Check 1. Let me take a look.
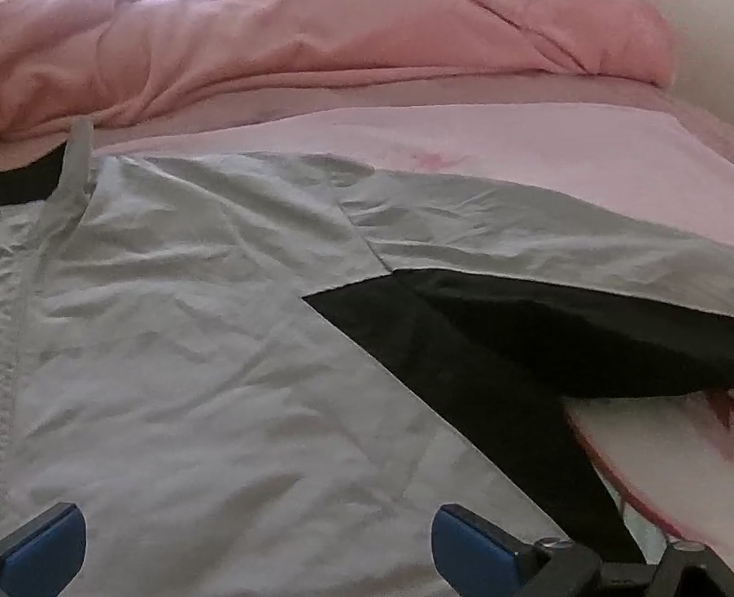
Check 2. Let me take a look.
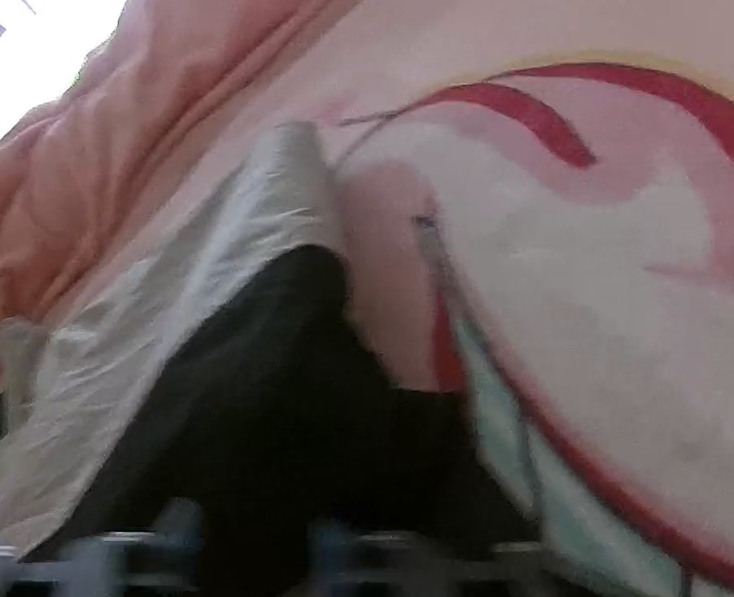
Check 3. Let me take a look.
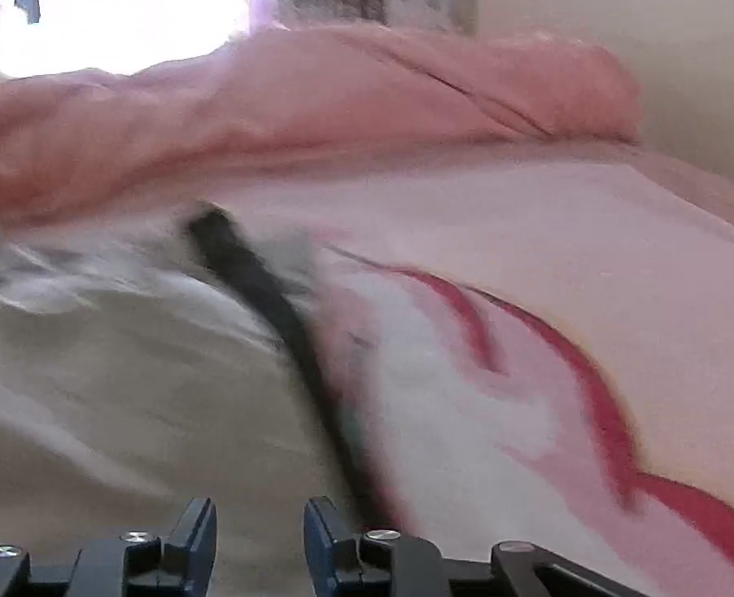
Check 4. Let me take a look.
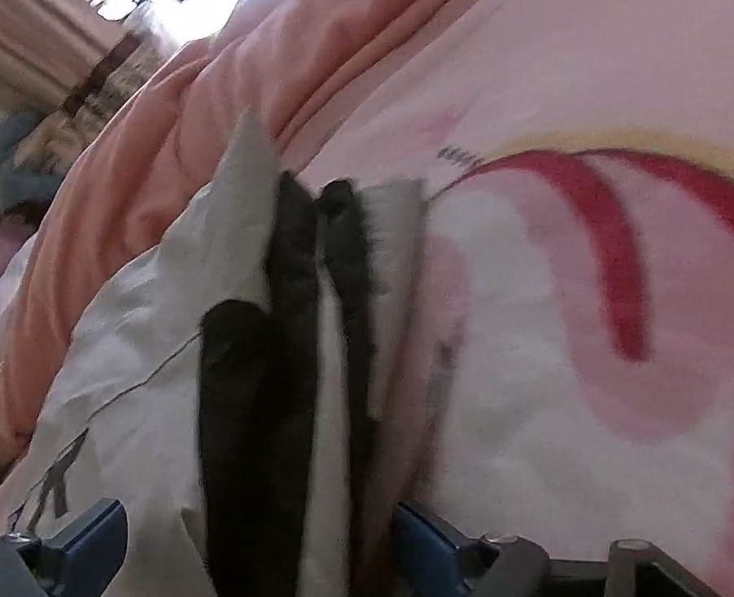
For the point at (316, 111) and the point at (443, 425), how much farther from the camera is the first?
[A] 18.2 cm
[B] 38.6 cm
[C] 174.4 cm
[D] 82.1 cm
[B]
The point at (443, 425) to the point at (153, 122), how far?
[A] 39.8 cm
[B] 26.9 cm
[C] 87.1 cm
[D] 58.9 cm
[D]
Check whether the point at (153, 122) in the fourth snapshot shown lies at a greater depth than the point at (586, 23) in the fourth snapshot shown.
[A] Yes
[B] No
[A]
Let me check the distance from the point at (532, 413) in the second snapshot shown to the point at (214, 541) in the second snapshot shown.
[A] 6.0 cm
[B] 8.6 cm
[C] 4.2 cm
[B]
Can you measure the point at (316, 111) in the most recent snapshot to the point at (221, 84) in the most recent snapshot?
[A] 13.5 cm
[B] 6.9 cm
[A]
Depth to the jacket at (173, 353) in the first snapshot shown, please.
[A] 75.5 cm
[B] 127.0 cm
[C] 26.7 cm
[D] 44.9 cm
[C]
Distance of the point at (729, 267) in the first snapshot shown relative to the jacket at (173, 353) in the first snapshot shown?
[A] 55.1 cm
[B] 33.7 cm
[B]
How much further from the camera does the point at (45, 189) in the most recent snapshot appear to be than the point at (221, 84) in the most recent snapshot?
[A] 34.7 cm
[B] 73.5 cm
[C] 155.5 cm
[C]
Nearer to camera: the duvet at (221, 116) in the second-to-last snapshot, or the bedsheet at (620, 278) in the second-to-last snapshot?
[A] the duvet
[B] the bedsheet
[B]
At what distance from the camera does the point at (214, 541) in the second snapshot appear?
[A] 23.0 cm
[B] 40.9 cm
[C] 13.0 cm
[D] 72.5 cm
[C]
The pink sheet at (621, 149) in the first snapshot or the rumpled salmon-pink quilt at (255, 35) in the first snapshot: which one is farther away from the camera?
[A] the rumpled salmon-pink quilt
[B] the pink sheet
[A]
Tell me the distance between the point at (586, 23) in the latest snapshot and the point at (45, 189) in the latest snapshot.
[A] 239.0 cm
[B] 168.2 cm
[A]
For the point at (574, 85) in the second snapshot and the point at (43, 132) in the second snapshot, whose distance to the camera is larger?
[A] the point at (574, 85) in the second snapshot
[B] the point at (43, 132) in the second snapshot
[B]
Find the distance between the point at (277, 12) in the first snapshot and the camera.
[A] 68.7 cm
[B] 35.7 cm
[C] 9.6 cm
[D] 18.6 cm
[A]
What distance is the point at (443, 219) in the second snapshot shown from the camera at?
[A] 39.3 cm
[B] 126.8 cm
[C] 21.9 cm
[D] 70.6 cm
[C]
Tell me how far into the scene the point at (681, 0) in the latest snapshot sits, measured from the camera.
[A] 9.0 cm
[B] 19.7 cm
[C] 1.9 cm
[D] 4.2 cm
[B]
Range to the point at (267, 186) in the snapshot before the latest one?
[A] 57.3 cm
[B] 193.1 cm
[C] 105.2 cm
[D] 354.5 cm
[A]
